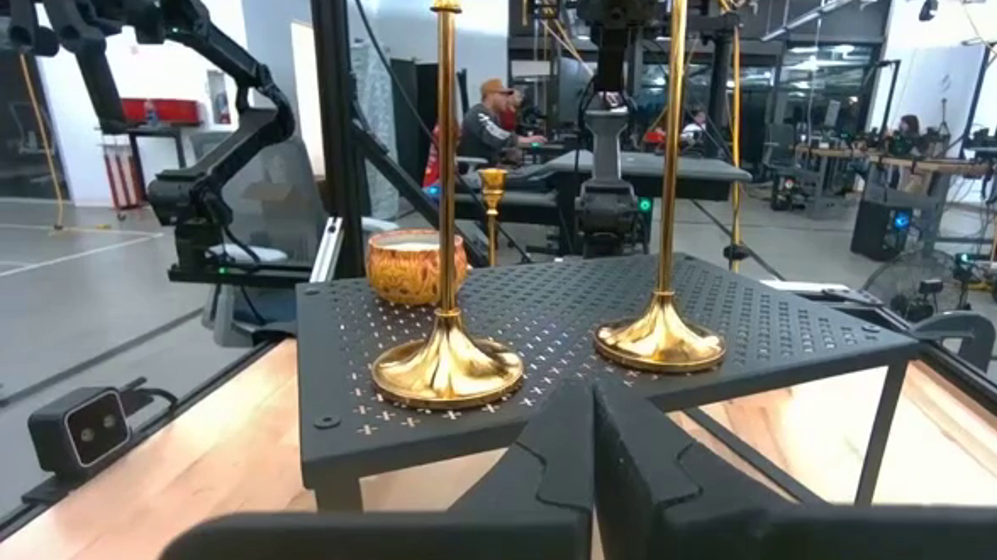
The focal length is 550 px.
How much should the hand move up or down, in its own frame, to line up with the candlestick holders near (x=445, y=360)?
Down: 4.8 cm
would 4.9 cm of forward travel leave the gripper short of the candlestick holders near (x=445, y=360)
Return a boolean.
True
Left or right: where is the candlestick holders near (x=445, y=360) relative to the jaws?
Left
